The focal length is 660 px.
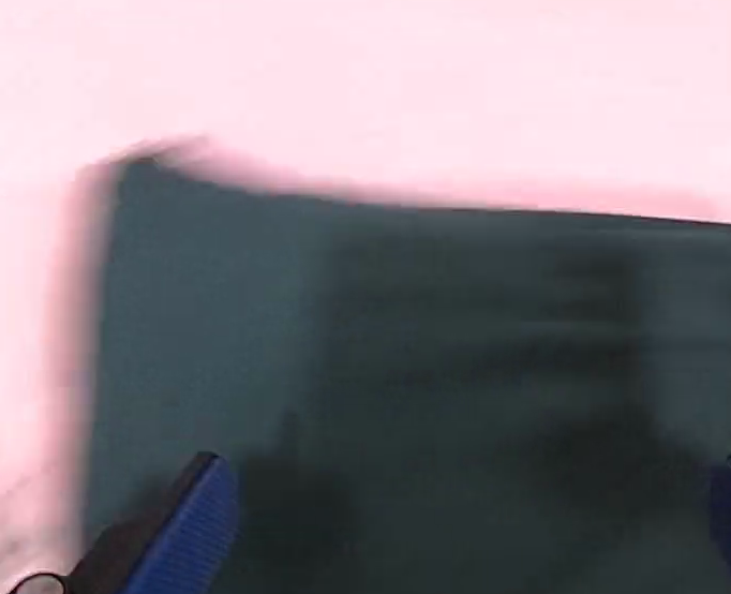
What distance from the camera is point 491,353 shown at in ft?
0.644

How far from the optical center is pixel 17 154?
0.232 meters

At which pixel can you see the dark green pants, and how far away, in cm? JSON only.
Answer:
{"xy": [471, 414], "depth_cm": 18.8}

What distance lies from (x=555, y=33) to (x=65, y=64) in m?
0.224

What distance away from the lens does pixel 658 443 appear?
183 mm

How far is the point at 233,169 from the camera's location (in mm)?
232

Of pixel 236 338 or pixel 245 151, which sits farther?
pixel 245 151

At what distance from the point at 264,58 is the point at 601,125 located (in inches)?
5.71

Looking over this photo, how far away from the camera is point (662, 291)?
20.3 centimetres

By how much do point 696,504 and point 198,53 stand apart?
25.4cm

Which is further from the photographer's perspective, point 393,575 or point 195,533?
point 393,575

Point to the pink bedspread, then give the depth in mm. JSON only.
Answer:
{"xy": [363, 49], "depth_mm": 265}

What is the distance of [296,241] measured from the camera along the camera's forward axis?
0.701ft

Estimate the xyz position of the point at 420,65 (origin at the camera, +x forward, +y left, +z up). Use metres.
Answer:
(0.263, -0.022, 0.097)

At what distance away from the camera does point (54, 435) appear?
0.182 meters

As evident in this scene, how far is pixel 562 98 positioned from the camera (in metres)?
0.261

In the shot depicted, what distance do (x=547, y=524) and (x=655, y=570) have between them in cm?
3.7

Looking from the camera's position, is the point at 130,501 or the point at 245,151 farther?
the point at 245,151

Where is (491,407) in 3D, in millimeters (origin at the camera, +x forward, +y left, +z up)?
(189, -37, -33)
